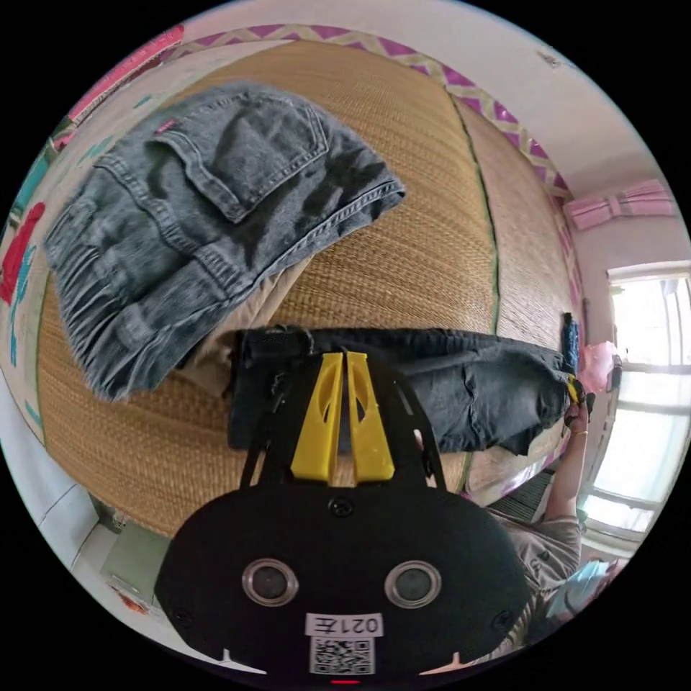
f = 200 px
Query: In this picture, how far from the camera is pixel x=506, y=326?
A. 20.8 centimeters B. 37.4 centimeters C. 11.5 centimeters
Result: B.
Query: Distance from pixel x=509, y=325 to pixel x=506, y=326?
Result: 2.0 centimeters
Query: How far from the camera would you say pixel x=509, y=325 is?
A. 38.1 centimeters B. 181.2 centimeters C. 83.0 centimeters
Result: A.
